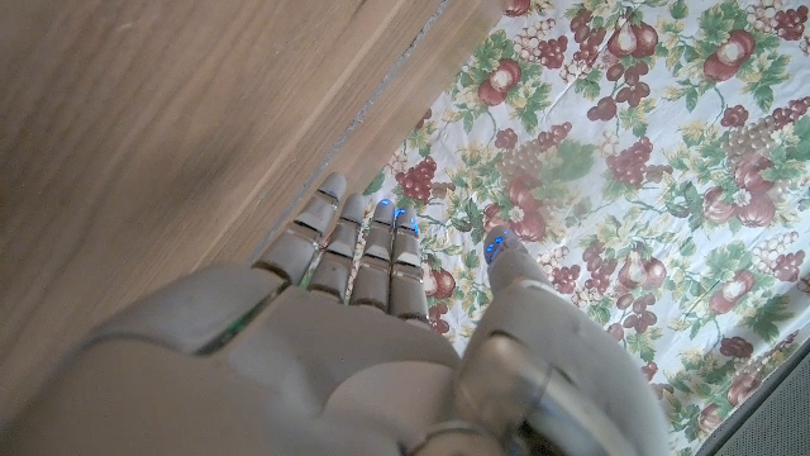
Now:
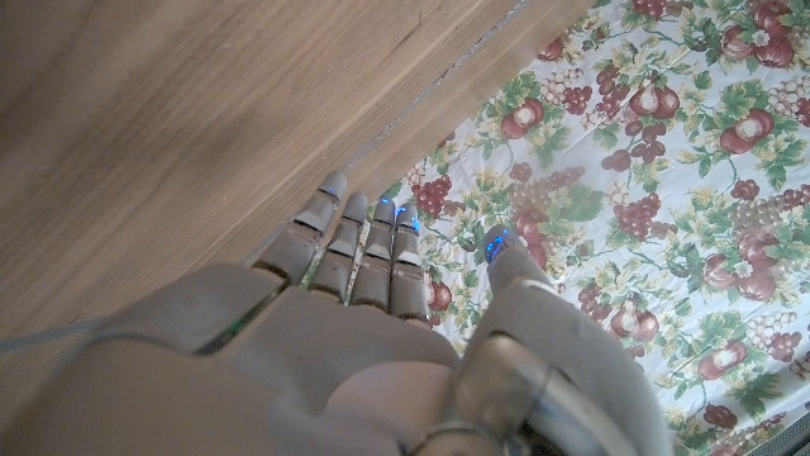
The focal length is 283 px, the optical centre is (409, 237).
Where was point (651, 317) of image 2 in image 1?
[657, 263]
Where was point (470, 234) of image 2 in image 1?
[463, 214]
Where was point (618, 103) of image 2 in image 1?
[595, 48]
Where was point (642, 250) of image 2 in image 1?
[640, 197]
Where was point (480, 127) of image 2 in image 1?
[456, 99]
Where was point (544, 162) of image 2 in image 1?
[529, 125]
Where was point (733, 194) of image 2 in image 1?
[723, 123]
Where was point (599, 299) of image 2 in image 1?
[603, 255]
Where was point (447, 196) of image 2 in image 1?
[434, 179]
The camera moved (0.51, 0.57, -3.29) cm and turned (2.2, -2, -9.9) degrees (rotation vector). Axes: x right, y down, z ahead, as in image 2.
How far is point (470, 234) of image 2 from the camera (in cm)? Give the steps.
In image 1: (463, 214)
Lens distortion: small
Without the rotation = (463, 214) rotated by (-2.2, 2, 9.9) degrees = (475, 235)
Shift in x = 475 - 470 = 5 px, too small to triangulate
Depth ≈ 62.1 cm
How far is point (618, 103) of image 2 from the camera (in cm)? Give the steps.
In image 1: (595, 48)
Lens distortion: small, but non-square pixels can throw off triangulation
Depth ≈ 58.2 cm
